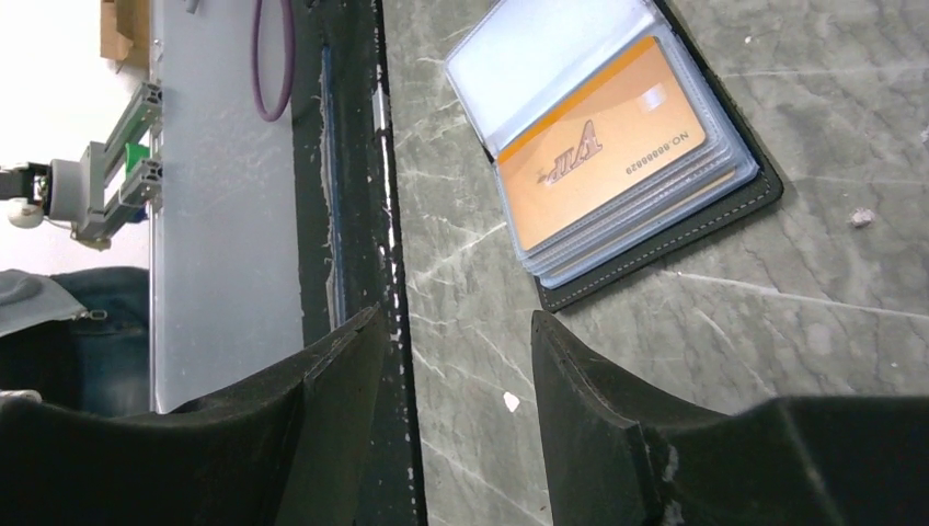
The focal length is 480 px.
The longest visible dimension of the orange-yellow credit card at (623, 126) is eight centimetres.
